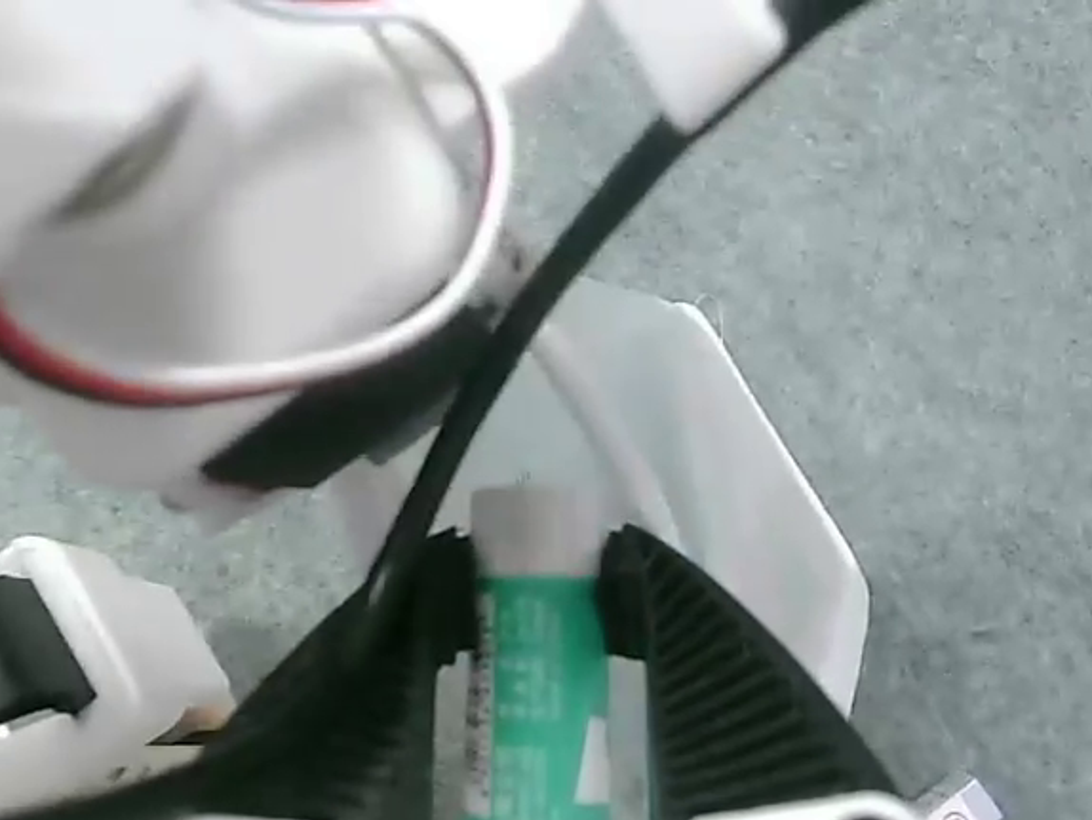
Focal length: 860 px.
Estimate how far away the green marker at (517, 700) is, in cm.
12.6
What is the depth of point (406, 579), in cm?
11.7
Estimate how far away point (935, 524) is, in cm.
31.3
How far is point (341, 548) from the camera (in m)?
0.294
